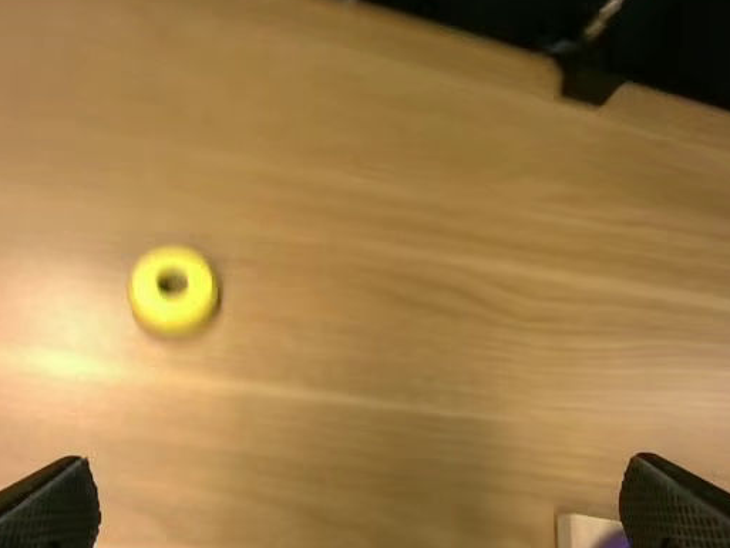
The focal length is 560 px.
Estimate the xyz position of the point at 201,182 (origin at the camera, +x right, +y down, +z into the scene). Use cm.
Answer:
(-10.7, -5.9, 36.2)

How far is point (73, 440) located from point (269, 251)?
15.4 cm

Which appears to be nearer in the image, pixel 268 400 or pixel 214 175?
pixel 268 400

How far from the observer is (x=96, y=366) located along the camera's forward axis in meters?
0.291

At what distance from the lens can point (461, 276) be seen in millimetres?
387

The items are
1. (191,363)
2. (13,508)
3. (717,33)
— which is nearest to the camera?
(13,508)

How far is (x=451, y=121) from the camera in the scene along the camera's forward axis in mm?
456

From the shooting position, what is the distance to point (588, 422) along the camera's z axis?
362mm

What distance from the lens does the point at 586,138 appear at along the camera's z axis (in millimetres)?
496

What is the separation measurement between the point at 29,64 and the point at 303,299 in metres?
0.241

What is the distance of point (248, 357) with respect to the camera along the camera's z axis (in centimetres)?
31.7

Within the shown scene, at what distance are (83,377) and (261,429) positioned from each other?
97 millimetres

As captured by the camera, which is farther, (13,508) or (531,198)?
(531,198)

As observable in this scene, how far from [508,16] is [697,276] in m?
0.287

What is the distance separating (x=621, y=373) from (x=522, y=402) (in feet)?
0.280

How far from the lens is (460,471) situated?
0.322 meters

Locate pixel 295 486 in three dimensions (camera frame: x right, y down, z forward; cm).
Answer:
(-3.7, 11.3, 29.2)

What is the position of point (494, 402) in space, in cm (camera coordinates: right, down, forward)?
(8.1, 8.1, 34.9)

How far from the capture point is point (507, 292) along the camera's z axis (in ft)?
1.287

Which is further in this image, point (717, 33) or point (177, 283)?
point (717, 33)

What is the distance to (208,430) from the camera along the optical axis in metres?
0.292

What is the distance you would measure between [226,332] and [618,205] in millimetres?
337

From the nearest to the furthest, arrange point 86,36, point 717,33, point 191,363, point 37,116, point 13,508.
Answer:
point 13,508 < point 191,363 < point 37,116 < point 86,36 < point 717,33
